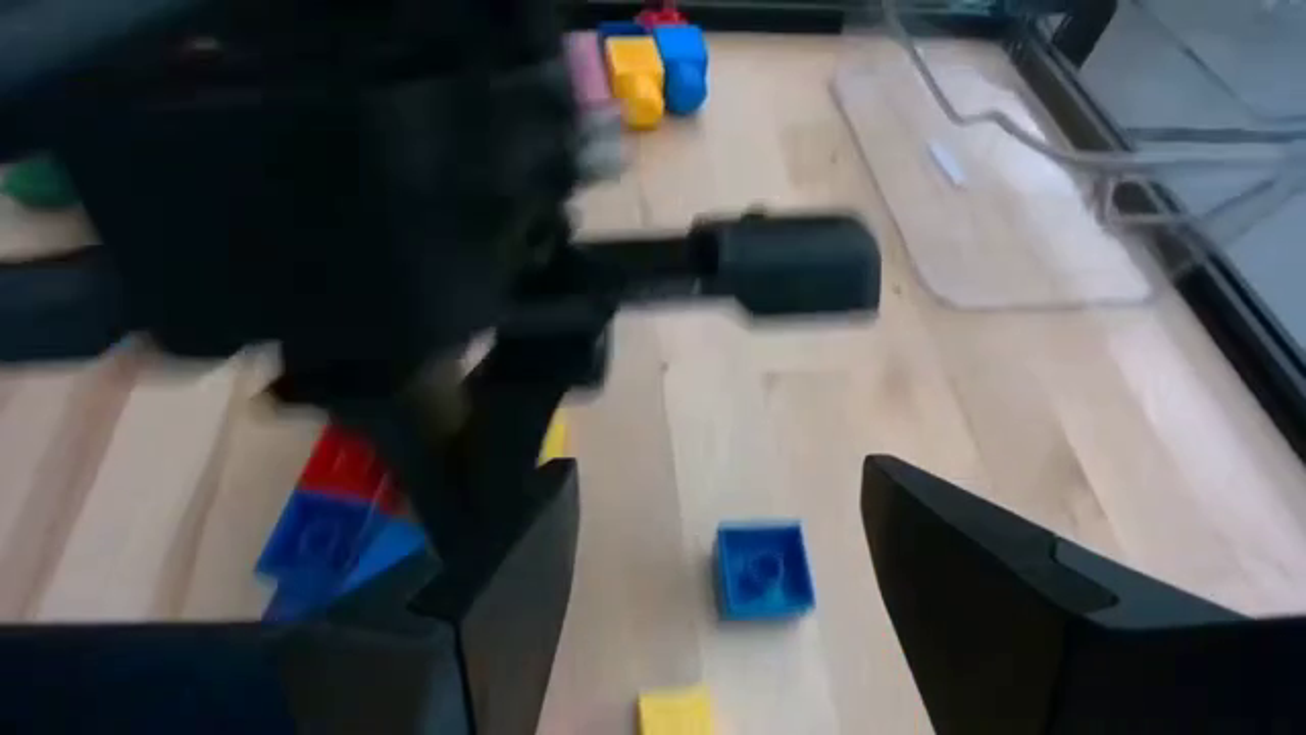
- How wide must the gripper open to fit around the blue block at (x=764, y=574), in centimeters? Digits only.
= 3.5
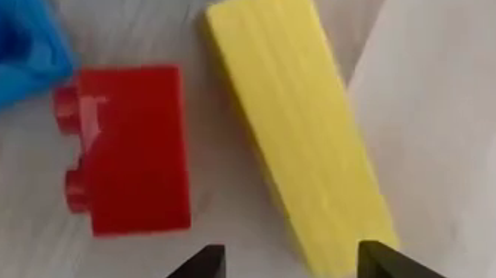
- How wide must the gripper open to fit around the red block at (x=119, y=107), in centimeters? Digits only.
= 1.9
